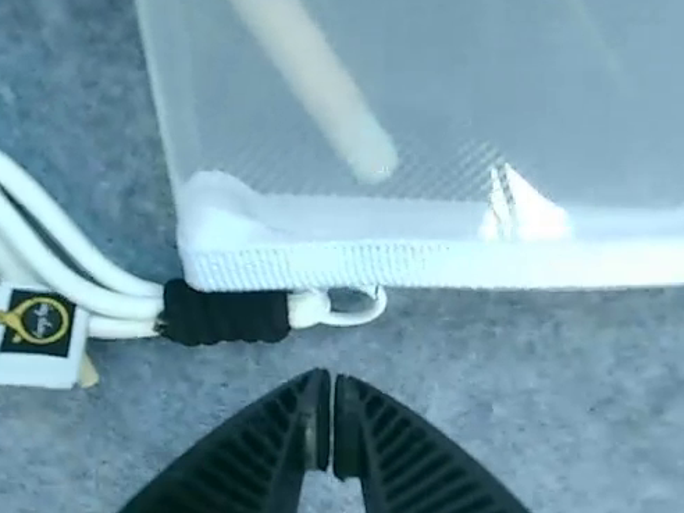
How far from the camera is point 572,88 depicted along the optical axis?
0.137 metres

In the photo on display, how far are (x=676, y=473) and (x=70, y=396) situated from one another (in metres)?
0.176

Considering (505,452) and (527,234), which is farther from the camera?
(505,452)

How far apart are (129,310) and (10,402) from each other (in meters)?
0.061

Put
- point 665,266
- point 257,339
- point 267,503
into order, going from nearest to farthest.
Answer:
point 267,503
point 665,266
point 257,339

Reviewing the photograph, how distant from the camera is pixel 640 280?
13.5 cm

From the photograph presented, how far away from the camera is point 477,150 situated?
0.143m

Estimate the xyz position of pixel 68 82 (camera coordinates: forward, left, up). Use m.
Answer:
(0.146, 0.061, 0.039)

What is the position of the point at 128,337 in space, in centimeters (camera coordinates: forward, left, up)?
(16.0, 5.3, -2.0)

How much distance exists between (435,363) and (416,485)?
76mm

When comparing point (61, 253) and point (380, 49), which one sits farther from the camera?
point (61, 253)

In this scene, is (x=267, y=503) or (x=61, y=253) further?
(x=61, y=253)

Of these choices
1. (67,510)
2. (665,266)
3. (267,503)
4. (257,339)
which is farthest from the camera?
(67,510)

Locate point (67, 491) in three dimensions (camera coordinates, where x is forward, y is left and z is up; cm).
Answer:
(19.9, 8.5, -7.3)

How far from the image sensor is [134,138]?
0.491ft

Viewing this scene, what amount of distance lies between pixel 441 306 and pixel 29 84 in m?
0.110

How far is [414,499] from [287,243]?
0.199 ft

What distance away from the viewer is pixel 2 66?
5.75 inches

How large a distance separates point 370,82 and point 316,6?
0.75 inches

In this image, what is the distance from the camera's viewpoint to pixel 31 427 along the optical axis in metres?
0.189

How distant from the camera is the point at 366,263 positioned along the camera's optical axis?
0.129 m

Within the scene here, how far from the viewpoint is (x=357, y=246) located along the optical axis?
129mm

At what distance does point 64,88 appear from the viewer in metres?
0.147
